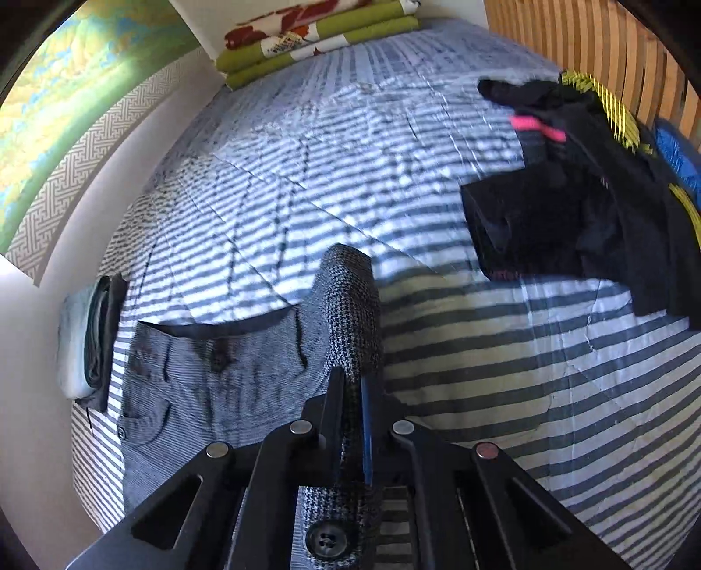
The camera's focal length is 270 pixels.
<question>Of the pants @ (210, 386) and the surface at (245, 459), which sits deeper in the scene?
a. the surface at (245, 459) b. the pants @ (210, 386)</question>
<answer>b</answer>
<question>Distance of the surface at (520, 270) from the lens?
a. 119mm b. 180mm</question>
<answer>b</answer>
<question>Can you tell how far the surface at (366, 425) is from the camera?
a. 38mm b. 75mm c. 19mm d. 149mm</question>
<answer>b</answer>
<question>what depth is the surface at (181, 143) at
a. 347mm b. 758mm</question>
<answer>b</answer>
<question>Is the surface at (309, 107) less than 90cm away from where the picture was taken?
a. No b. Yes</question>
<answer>b</answer>
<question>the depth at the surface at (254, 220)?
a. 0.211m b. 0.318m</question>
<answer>b</answer>
